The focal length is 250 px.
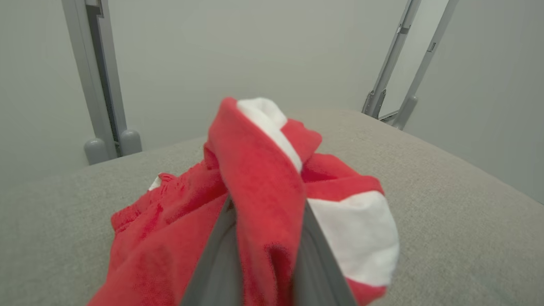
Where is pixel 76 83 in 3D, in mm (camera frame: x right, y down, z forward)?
(-341, -120, 430)

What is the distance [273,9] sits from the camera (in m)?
0.594

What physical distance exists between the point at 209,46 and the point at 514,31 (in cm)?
82.0

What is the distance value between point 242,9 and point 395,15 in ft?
2.091

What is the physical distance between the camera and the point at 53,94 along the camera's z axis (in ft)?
1.369

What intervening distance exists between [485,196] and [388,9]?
756mm

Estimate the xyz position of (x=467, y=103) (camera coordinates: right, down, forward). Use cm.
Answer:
(63.2, -15.9, 79.8)

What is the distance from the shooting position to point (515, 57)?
67.7 cm

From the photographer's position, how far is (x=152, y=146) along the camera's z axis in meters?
0.590

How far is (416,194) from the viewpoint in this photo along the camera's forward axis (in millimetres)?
308

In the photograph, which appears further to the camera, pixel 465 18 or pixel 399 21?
pixel 399 21

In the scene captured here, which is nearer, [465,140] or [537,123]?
[537,123]

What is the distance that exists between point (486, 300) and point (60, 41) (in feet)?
2.058

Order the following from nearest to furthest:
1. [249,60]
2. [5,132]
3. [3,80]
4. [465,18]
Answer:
[3,80]
[5,132]
[249,60]
[465,18]

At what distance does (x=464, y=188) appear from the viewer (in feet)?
1.112

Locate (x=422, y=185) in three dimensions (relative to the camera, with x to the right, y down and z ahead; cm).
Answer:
(19.7, 4.2, 32.6)

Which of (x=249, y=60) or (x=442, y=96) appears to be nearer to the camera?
(x=249, y=60)

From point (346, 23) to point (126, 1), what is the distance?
598mm

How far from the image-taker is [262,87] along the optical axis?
701 mm

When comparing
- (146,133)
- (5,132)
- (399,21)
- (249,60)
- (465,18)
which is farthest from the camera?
(399,21)

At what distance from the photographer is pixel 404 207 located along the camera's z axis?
281 millimetres

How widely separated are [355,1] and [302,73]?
0.828 ft

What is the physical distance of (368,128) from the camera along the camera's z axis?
1.483 ft
